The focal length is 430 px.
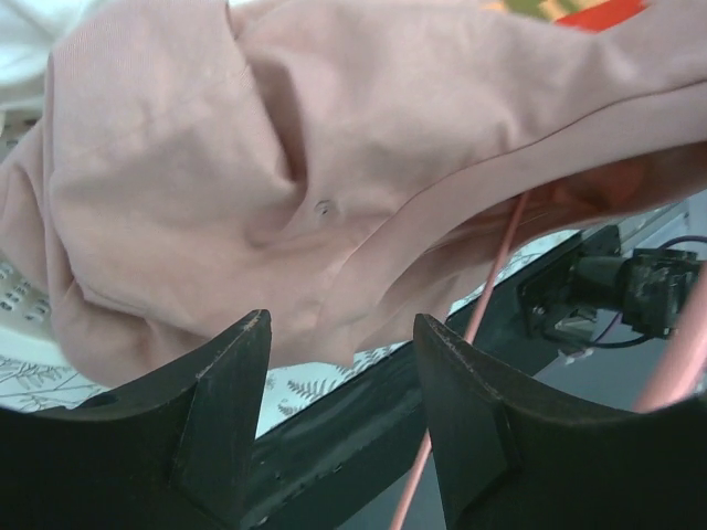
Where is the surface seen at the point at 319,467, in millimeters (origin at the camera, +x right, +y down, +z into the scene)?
(-21, 168, 366)

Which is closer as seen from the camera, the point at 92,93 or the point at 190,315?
the point at 92,93

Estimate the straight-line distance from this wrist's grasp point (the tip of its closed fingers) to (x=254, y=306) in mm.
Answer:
46

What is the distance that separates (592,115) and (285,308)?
136mm

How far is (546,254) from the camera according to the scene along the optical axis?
493mm

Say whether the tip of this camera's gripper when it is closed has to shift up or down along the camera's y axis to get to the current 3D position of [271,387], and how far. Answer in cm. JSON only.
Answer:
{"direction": "down", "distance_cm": 7.3}

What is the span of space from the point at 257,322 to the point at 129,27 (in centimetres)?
10.3

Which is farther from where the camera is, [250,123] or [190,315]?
[190,315]

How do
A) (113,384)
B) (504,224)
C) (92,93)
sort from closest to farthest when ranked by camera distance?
1. (92,93)
2. (113,384)
3. (504,224)

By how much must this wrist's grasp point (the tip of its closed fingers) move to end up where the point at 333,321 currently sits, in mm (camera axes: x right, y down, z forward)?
(-4, 5, 40)

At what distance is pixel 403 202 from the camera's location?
6.98 inches

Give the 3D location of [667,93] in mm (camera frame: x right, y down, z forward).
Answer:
(110, -60, 146)

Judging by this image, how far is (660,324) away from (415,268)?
0.312 m

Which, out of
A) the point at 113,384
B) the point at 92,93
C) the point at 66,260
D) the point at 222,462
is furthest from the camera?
the point at 113,384

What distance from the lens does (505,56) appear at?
15.9 cm

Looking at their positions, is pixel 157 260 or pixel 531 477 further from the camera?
pixel 157 260

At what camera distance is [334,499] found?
0.377m

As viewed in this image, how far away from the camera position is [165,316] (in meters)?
0.171

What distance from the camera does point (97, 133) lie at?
140 mm

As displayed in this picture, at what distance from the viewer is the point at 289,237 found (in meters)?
0.174

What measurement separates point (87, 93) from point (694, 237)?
2.503 ft

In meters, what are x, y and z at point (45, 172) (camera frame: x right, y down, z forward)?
(-0.102, -0.033, 0.147)

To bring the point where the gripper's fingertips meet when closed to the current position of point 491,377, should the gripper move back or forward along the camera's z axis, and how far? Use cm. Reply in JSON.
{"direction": "back", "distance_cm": 6.1}

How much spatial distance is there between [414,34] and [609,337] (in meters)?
0.554

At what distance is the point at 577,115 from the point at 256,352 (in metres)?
0.139

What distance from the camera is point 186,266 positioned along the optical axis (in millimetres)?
169

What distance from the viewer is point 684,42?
146mm
